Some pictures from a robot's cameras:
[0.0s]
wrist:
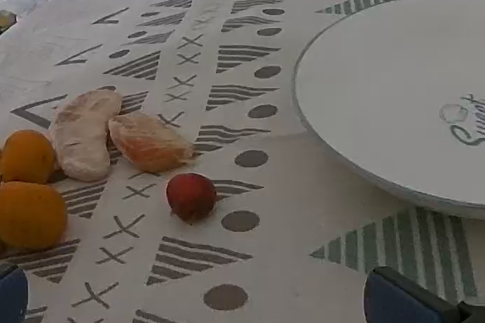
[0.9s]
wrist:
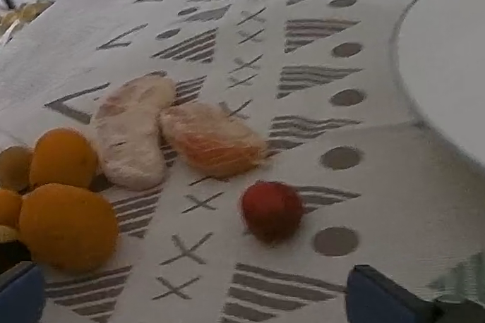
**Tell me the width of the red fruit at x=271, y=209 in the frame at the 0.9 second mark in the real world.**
24 mm.

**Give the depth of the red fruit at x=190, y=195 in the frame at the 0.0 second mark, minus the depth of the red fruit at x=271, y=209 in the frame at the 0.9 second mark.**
61 mm.

